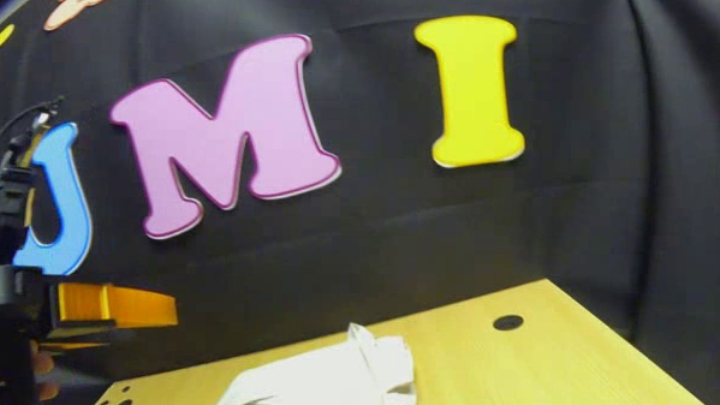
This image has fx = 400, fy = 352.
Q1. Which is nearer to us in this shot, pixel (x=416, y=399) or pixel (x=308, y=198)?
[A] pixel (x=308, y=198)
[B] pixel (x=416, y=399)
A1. [B] pixel (x=416, y=399)

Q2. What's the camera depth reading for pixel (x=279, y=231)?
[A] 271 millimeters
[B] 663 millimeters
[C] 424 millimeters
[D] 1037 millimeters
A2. [B] 663 millimeters

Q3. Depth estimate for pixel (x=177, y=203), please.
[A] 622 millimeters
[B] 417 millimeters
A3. [A] 622 millimeters

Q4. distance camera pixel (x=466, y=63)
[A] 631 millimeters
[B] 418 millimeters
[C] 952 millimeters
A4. [A] 631 millimeters

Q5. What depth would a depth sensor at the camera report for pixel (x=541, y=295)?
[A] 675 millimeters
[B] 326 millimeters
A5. [A] 675 millimeters

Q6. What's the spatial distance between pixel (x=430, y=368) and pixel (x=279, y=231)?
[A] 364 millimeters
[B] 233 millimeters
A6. [A] 364 millimeters

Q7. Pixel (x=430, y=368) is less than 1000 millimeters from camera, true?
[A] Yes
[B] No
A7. [A] Yes

